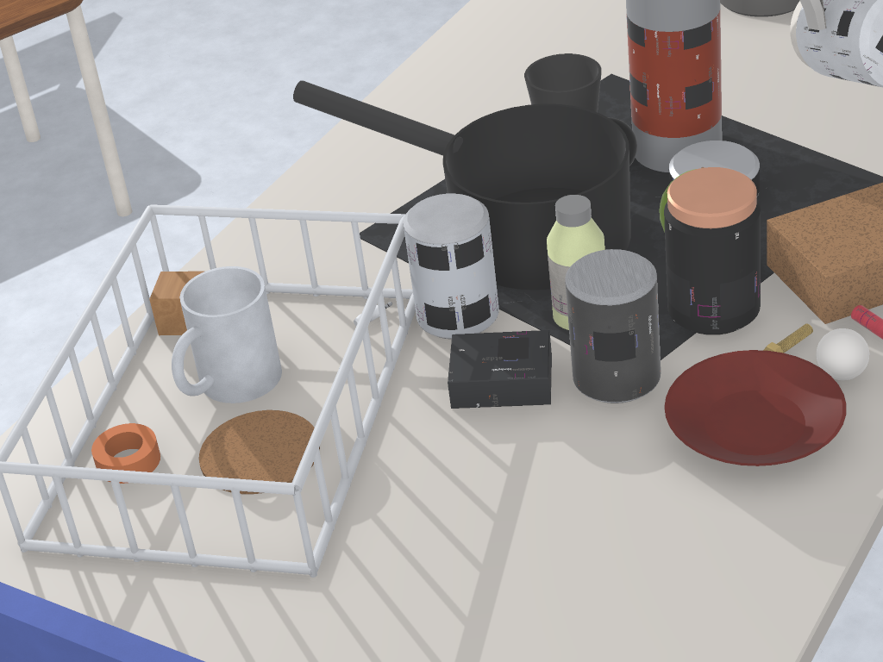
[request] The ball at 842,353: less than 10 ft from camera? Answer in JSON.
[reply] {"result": true}
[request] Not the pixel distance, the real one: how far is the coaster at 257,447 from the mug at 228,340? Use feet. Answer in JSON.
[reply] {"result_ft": 0.3}
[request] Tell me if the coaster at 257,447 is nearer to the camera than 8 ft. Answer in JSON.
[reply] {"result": true}
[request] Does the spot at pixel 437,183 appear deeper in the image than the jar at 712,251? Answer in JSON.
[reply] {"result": true}
